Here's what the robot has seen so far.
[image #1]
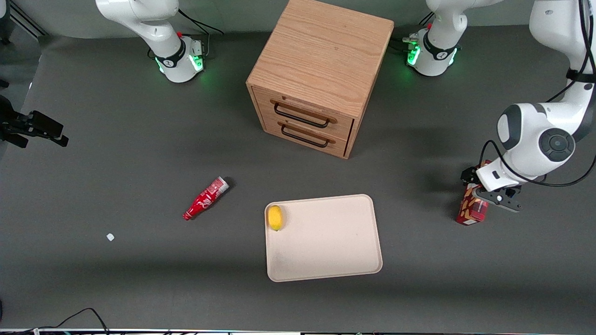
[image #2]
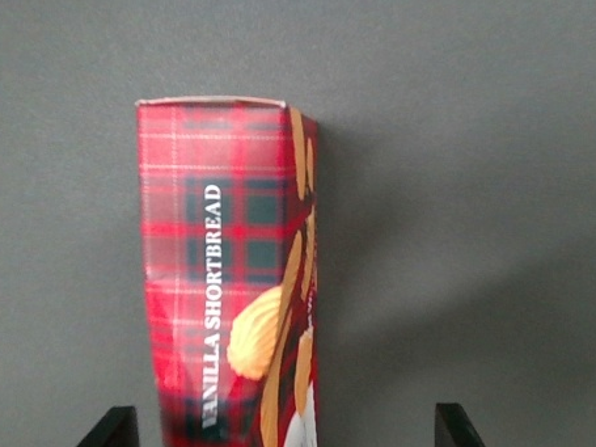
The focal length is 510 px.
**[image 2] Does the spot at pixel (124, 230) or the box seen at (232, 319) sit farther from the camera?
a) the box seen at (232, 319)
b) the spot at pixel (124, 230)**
b

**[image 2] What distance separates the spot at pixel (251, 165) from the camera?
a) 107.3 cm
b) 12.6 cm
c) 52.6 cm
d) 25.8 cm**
b

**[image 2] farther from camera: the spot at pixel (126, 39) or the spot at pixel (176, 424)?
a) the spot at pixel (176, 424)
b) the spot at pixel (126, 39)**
b

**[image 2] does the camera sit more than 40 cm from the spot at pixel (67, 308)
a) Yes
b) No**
b

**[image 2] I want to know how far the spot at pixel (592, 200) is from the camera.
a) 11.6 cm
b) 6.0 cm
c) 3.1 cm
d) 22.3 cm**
d

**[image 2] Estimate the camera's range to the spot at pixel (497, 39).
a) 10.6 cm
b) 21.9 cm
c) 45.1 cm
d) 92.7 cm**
b

